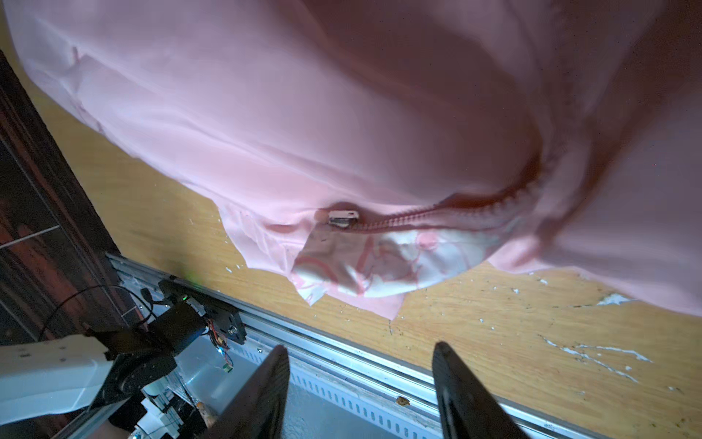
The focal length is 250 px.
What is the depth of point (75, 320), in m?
0.52
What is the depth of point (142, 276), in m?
0.50
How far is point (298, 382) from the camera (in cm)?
37.3
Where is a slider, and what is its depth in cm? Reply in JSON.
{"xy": [344, 220], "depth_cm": 13.2}
